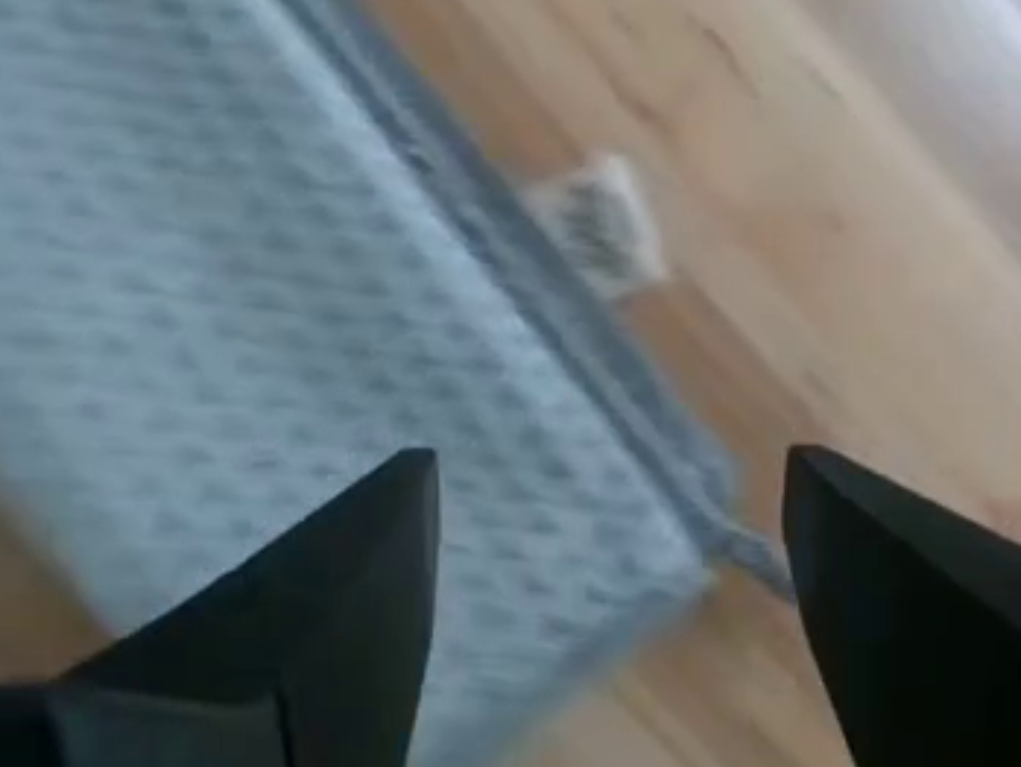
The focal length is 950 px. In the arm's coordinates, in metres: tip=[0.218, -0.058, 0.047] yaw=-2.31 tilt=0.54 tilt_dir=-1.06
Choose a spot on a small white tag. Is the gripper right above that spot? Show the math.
Small white tag: at (595, 221)
Spot straight below the gripper: (519, 480)
Offset right in the picture ≈ 0.014 m
Offset up in the picture ≈ 0.048 m
Picture right, in the arm's axes = (cos(yaw), sin(yaw)) = (cos(-2.31), sin(-2.31)) = (-0.674, -0.739)
Picture up, in the arm's axes = (-sin(yaw), cos(yaw)) = (0.739, -0.674)
Move = offset right * picture right + offset up * picture up = 0.014 * (-0.674, -0.739) + 0.048 * (0.739, -0.674) = (0.026, -0.043) m
Target = tip + move = (0.218, -0.058) + (0.026, -0.043) = (0.244, -0.101) m
Distance to move = sqrt(0.026^2 + (-0.043)^2) = 0.050 m
Lined up (within 0.02 m)? 0.050 >= 0.02, so no
